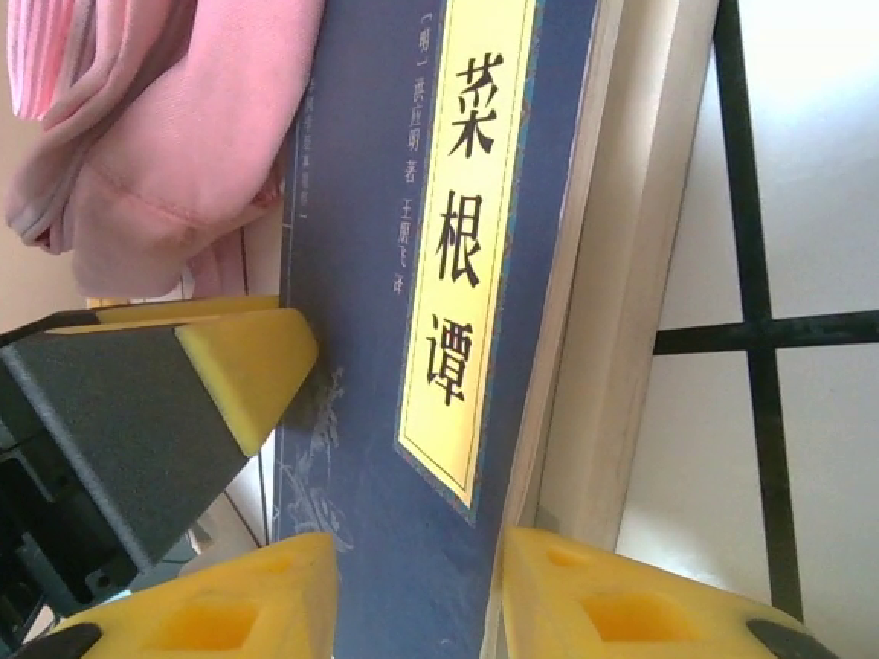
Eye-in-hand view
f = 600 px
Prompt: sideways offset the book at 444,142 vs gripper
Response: 0.2 inches to the right, more or less.

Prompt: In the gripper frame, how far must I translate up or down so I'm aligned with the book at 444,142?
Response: Nudge it 2.1 inches up.

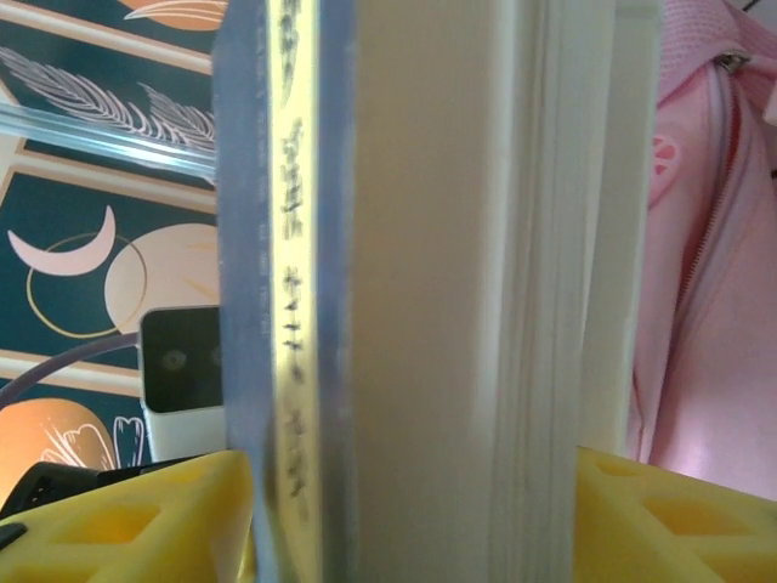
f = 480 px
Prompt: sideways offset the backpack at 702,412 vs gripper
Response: 4.7 inches to the right, more or less.

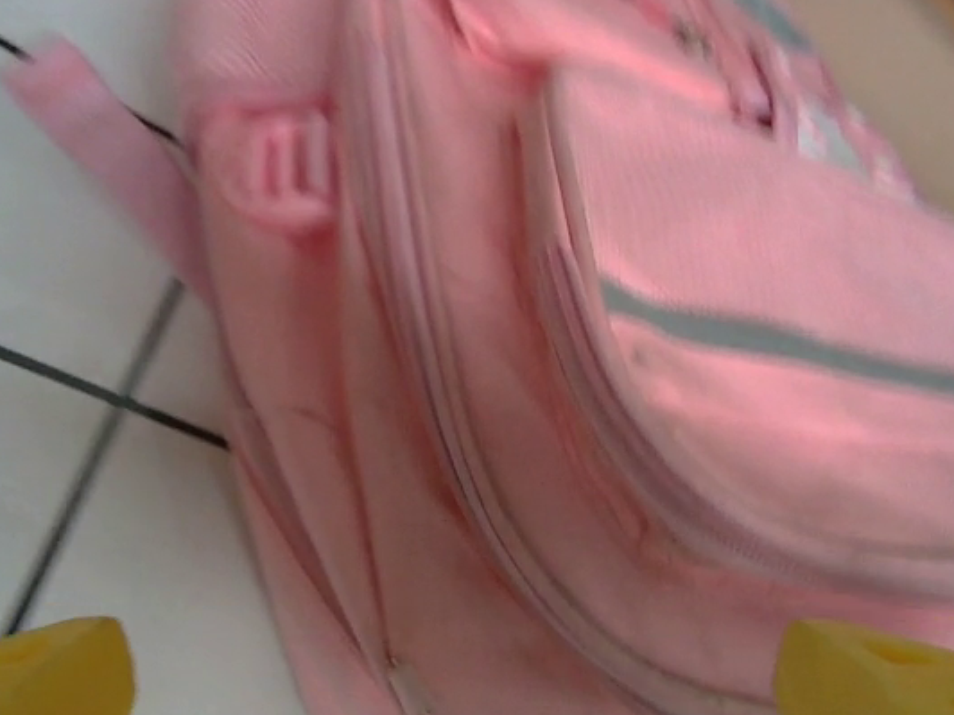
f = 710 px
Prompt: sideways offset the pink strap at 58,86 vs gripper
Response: 5.2 inches to the left, more or less.

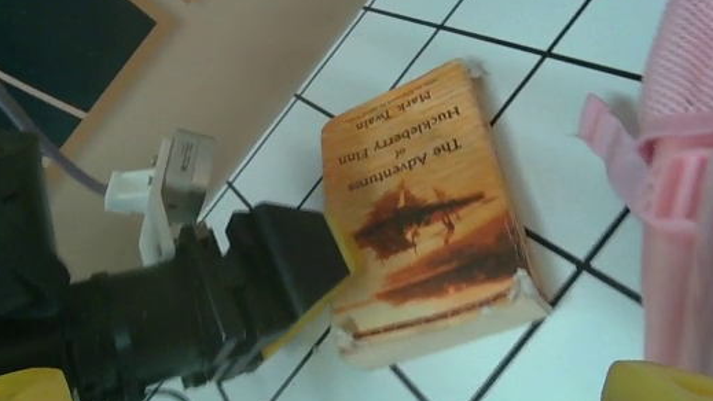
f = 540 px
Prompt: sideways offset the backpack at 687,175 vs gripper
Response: 5.0 inches to the right, more or less.

